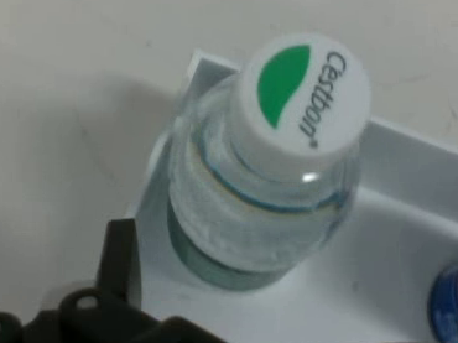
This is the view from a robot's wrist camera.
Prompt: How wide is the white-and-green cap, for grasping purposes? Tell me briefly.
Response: The physical width of the white-and-green cap comes out to 1.4 in.

